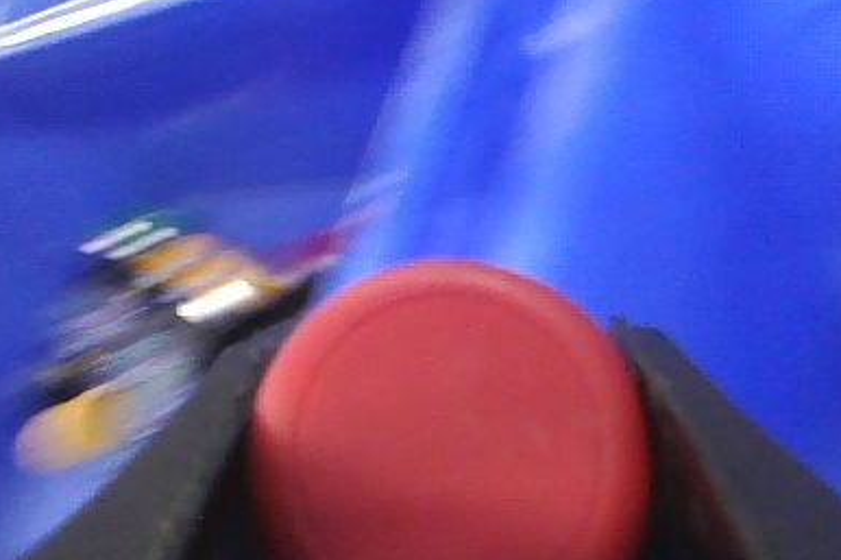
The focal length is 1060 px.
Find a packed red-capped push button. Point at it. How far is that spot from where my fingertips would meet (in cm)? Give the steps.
Where the fingertips would meet: pixel (445, 414), depth ~ 11.7 cm
Packed red-capped push button: pixel (454, 447), depth ~ 9.1 cm
Ahead = object depth - fingertip depth = 9.1 - 11.7 = -2.6 cm
Right of the fingertips ~ 0.1 cm
Down from the fingertips ~ -0.4 cm
Straight-line distance = sqrt(ahead**2 + right**2 + down**2) = sqrt((-2.6)**2 + 0.1**2 + (-0.4)**2) = 2.6 cm
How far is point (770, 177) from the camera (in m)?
0.313
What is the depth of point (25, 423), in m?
0.633
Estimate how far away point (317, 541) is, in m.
0.089
